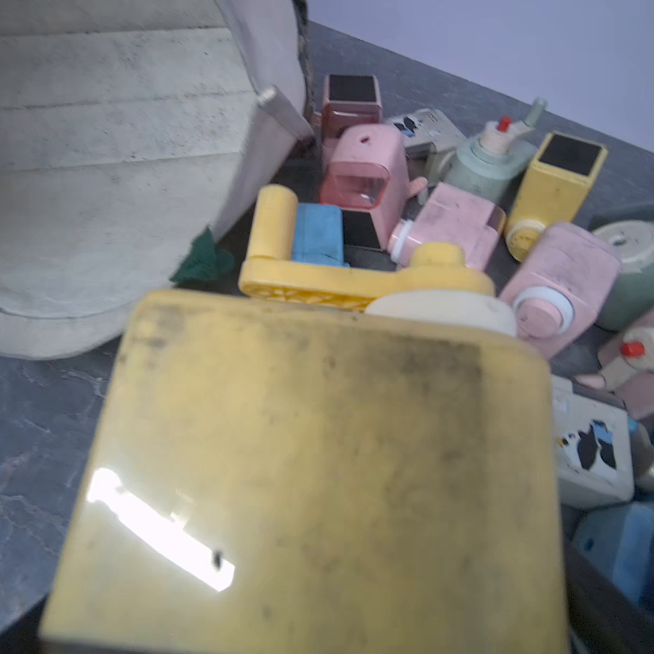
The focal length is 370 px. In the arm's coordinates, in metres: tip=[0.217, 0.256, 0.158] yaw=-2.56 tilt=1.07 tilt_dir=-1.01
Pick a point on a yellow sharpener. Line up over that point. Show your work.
Yellow sharpener: pixel (564, 169)
Where the gripper would land: (319, 565)
Gap right in the picture ~ 0.181 m
Gap up in the picture ~ 0.237 m
Picture right, in the arm's axes = (cos(yaw), sin(yaw)) = (cos(-2.56), sin(-2.56)) = (-0.836, -0.549)
Picture up, in the arm's axes = (-sin(yaw), cos(yaw)) = (0.549, -0.836)
Move = gap right * picture right + gap up * picture up = 0.181 * (-0.836, -0.549) + 0.237 * (0.549, -0.836) = (-0.021, -0.298) m
Goal = tip + move = (0.217, 0.256) + (-0.021, -0.298) = (0.196, -0.042) m
Distance to move = sqrt((-0.021)**2 + (-0.298)**2) = 0.299 m
Lined up to begin with (within 0.02 m)? 0.299 >= 0.02, so no
